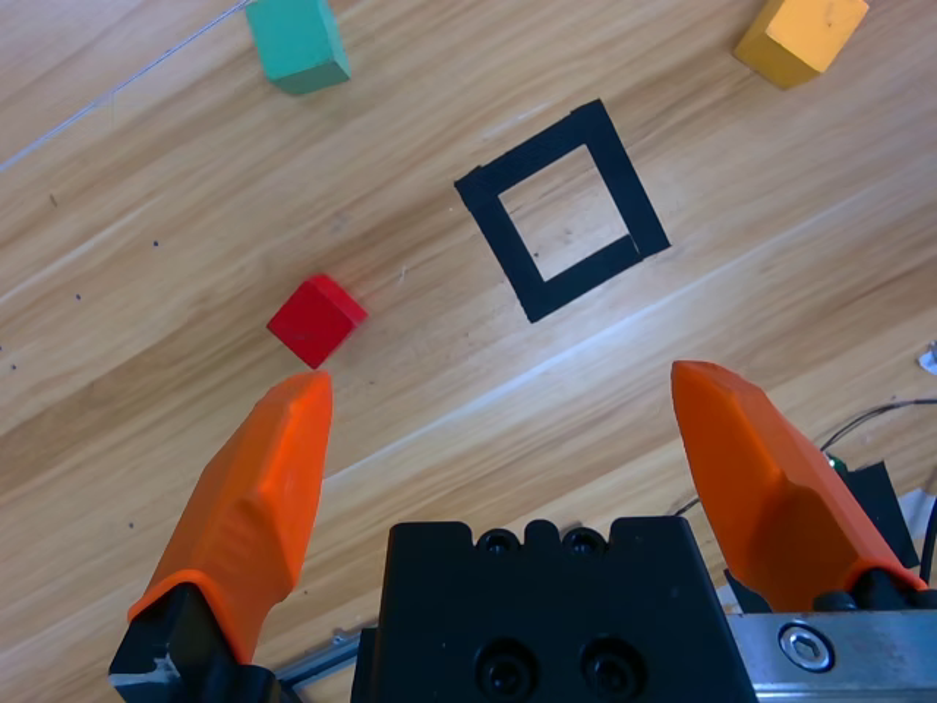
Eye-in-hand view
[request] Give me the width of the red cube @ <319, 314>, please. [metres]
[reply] Maybe 0.048 m.
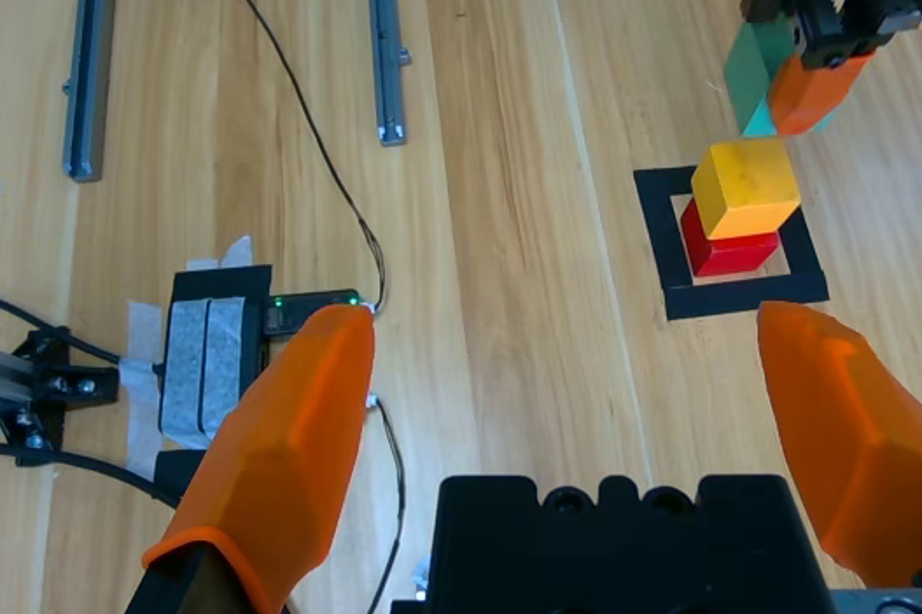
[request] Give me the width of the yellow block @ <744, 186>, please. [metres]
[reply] Maybe 0.052 m.
